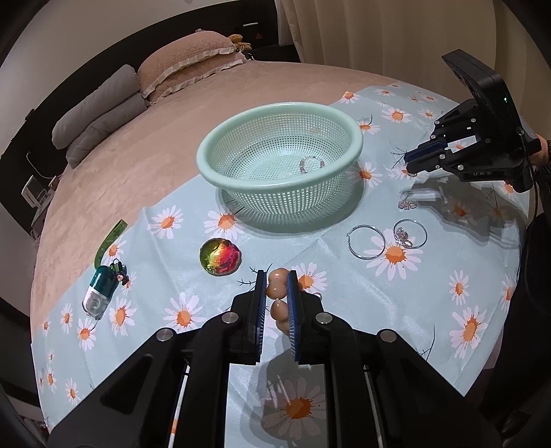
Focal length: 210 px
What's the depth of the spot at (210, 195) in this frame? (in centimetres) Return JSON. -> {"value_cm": 30.4}
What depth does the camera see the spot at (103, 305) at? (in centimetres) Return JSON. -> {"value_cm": 22.2}
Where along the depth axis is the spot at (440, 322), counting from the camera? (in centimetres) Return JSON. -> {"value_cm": 14.6}
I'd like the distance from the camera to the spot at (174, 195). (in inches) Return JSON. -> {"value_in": 12.6}
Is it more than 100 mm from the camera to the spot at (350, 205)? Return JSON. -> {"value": true}
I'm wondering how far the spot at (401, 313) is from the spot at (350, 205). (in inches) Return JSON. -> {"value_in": 5.7}
